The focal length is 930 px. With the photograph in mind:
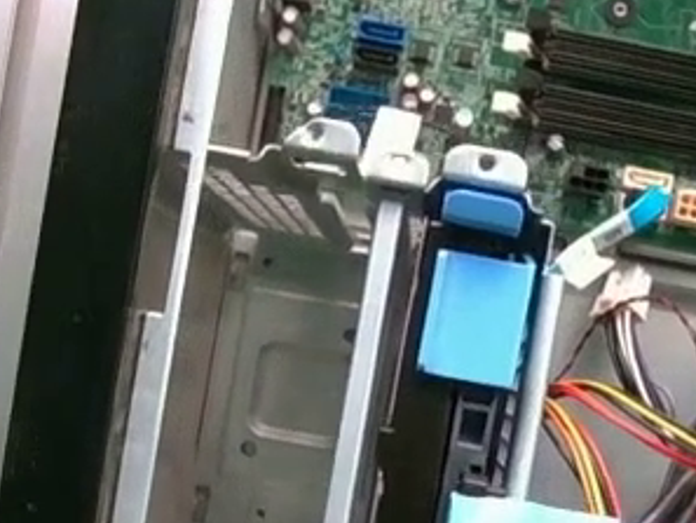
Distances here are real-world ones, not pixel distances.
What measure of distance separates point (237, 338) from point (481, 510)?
186mm

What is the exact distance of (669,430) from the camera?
269 mm

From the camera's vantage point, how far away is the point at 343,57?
346 mm

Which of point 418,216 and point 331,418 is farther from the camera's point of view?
point 331,418

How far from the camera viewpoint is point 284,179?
229mm

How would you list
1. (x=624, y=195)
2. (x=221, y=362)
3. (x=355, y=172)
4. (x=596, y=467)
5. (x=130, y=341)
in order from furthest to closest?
(x=221, y=362), (x=624, y=195), (x=596, y=467), (x=355, y=172), (x=130, y=341)

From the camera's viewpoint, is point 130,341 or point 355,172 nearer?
point 130,341

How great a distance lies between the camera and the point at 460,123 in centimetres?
33.8

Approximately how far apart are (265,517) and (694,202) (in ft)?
0.640

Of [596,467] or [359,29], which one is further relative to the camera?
[359,29]

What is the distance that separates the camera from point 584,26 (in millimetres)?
341

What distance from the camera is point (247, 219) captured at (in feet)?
1.066

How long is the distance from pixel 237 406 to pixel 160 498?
0.063 metres

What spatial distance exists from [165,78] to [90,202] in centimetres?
2.8

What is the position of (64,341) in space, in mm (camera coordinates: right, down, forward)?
(-54, 16, 183)

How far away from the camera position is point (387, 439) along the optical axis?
19.7 centimetres

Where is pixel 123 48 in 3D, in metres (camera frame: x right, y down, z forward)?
(-0.042, -0.039, 0.188)

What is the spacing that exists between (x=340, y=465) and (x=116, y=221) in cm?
6.7

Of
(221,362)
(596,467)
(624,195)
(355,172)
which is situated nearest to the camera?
(355,172)

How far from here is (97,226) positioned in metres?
0.185

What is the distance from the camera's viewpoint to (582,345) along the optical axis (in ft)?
1.112

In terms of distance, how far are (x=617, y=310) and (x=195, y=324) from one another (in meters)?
0.147

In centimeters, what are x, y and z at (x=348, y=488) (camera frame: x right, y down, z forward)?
(0.0, 4.8, 19.5)
